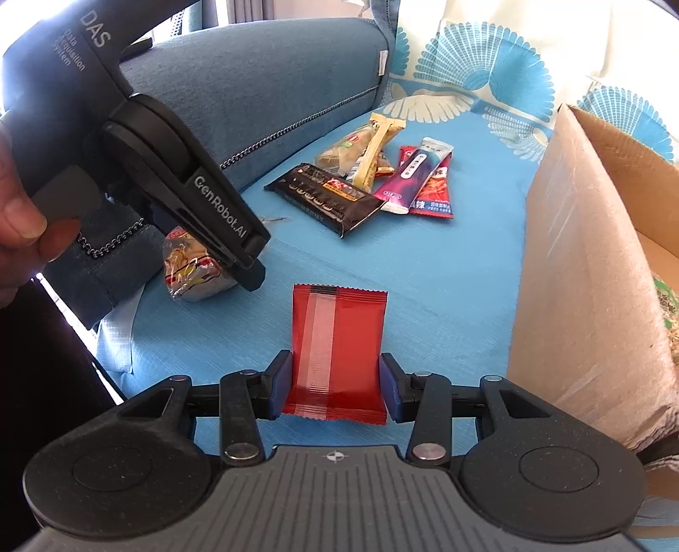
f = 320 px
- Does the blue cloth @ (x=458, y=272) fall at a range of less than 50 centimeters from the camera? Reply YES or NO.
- YES
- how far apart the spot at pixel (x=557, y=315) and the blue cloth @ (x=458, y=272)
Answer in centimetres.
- That's roughly 11.7 centimeters.
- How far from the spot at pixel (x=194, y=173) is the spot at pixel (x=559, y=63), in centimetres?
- Looks like 62.4 centimeters.
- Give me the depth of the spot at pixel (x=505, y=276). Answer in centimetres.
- I'd estimate 24.6 centimeters.
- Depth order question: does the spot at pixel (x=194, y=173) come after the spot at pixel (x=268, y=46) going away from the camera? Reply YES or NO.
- NO
